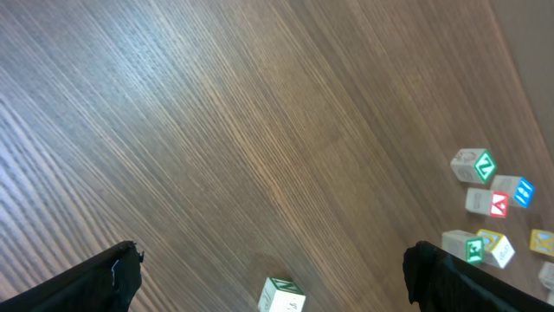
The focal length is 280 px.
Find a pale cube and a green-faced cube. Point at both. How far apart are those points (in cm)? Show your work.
Pale cube: pixel (499, 250), depth ~ 32.9 cm
Green-faced cube: pixel (462, 243), depth ~ 31.5 cm
Offset in the image plane ~ 5.4 cm
Depth offset = 32.9 - 31.5 = 1.4 cm
Distance = sqrt(offset in the image plane**2 + depth offset**2) = sqrt(5.4**2 + 1.4**2) = 5.6 cm
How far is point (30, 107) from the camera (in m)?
0.206
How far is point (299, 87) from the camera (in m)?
0.275
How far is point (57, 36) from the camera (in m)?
0.211
